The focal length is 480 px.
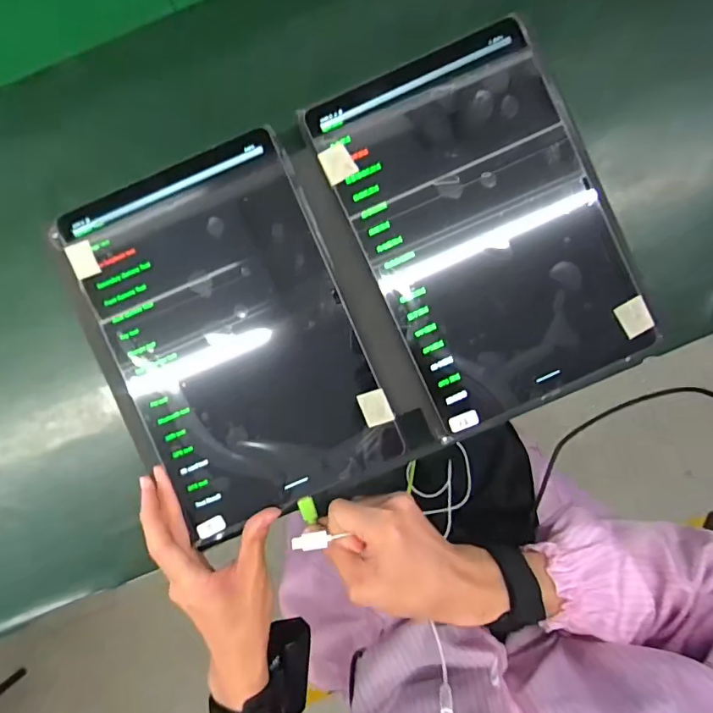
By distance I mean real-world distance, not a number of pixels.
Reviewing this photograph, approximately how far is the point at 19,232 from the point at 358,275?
27.0 centimetres

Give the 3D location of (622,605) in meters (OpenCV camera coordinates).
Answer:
(0.188, 0.175, 0.337)

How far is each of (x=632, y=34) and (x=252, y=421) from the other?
56.9 cm

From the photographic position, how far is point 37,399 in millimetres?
386

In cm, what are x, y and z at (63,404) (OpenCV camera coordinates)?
(-23.6, 3.9, 38.5)

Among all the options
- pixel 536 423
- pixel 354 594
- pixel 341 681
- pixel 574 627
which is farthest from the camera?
pixel 536 423

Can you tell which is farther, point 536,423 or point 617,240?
point 536,423

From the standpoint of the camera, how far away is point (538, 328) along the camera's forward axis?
1.118ft

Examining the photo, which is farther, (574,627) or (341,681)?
(341,681)

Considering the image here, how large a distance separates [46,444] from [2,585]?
121mm

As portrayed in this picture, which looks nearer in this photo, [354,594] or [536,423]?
[354,594]

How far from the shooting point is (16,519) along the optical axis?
386mm

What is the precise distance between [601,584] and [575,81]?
558 millimetres

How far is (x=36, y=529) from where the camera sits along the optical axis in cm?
38.7

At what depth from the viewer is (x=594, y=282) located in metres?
0.339

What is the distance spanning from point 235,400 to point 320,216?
0.146 metres

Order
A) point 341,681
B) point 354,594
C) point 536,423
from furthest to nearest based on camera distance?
point 536,423, point 341,681, point 354,594

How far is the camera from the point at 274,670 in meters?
0.371

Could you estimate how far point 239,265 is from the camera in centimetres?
34.0

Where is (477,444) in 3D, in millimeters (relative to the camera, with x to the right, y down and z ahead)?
(132, 97, 523)

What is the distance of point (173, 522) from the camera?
33.9 centimetres

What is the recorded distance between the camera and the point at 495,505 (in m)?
0.510

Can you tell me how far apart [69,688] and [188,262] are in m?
1.515
